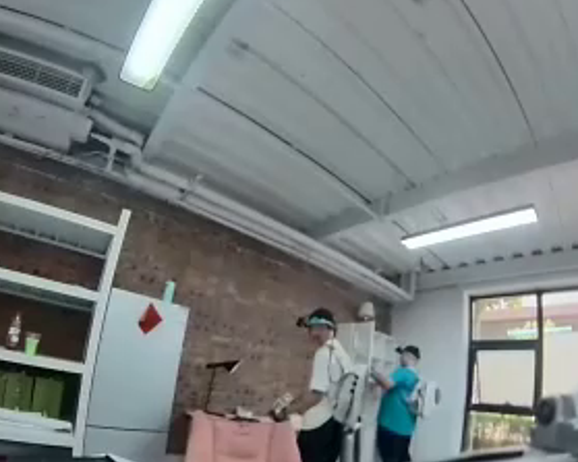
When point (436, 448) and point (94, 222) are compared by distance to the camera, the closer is point (94, 222).
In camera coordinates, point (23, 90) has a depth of 5.8 feet.
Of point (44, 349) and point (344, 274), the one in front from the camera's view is point (44, 349).
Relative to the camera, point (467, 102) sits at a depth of 6.5 feet.
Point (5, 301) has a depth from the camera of 5.7 feet.
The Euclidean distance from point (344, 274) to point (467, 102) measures 7.8 feet.
